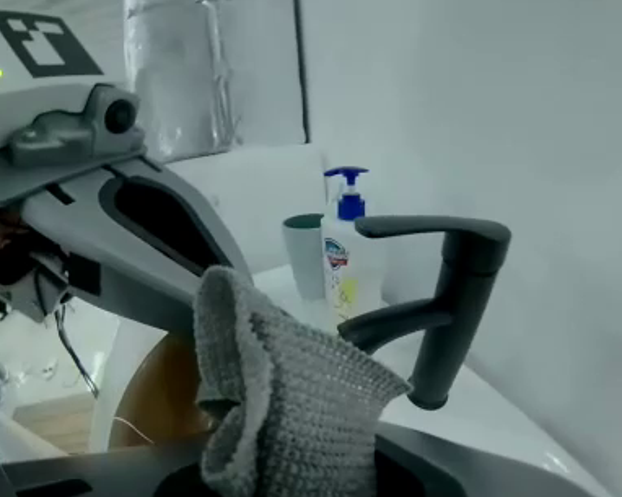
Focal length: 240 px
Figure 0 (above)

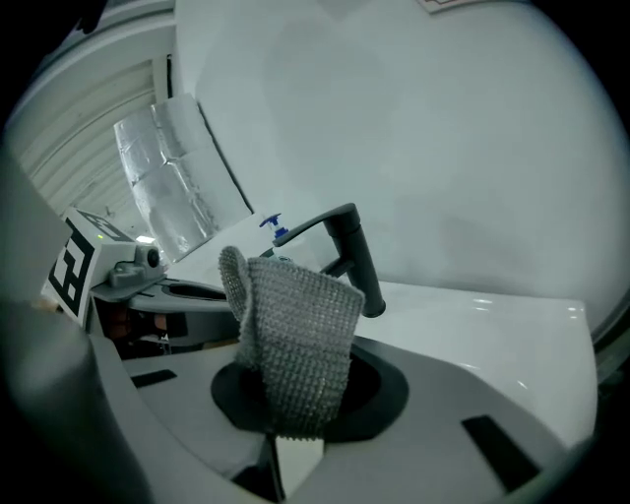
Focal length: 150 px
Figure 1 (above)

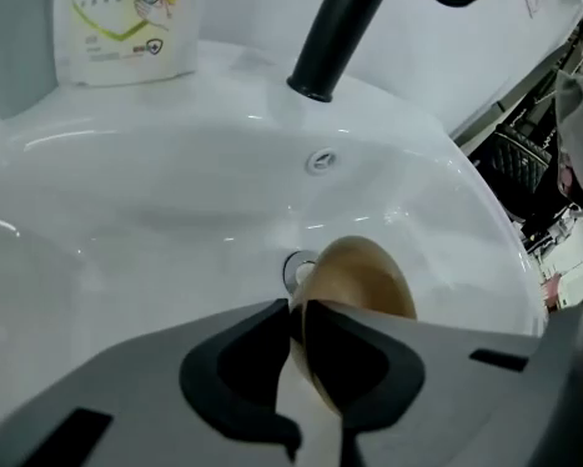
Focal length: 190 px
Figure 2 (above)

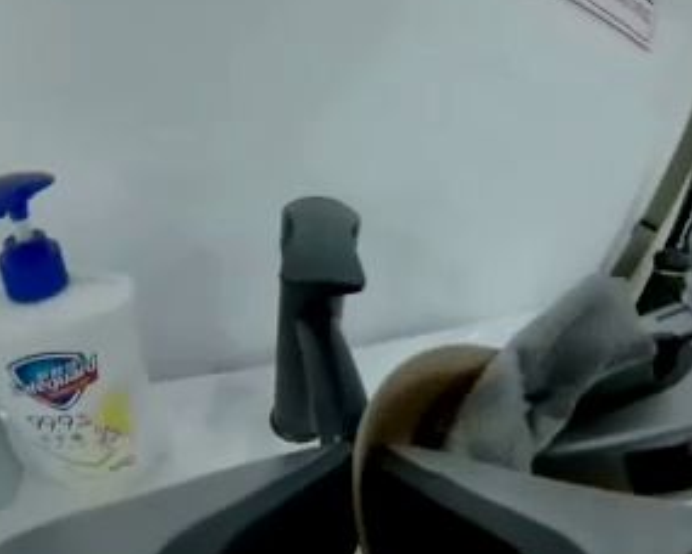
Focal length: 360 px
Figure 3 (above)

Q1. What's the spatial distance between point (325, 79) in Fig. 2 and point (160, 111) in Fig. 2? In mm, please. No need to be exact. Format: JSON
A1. {"answer_mm": 127}

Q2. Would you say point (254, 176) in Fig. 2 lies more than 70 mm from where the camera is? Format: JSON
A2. {"answer": true}

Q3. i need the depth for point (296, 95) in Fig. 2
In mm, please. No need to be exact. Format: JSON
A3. {"answer_mm": 138}

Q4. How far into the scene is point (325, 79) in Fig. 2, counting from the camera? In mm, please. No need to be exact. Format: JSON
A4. {"answer_mm": 123}

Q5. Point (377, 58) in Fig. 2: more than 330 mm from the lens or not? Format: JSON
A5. {"answer": false}

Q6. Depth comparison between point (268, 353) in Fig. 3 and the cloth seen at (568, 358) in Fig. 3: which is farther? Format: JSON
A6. {"answer": "point (268, 353) in Fig. 3"}

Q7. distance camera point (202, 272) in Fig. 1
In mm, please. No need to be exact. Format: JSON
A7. {"answer_mm": 407}

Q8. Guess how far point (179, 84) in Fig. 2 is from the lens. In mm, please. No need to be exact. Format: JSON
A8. {"answer_mm": 97}

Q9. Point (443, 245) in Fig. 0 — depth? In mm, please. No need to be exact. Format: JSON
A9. {"answer_mm": 160}

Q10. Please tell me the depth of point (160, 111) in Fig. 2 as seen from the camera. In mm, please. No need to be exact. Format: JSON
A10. {"answer_mm": 90}

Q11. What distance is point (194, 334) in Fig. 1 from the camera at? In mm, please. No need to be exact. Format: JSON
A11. {"answer_mm": 82}

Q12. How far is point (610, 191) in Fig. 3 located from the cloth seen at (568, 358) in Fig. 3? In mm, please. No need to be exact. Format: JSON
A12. {"answer_mm": 437}

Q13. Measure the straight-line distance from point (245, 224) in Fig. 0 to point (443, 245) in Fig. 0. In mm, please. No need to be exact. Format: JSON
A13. {"answer_mm": 416}

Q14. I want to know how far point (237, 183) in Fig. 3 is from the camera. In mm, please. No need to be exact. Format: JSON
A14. {"answer_mm": 268}

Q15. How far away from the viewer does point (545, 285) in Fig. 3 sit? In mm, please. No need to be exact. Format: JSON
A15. {"answer_mm": 447}

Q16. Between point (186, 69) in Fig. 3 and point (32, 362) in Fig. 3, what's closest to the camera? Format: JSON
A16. {"answer": "point (32, 362) in Fig. 3"}

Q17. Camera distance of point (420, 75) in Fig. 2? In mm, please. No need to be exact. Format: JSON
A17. {"answer_mm": 208}

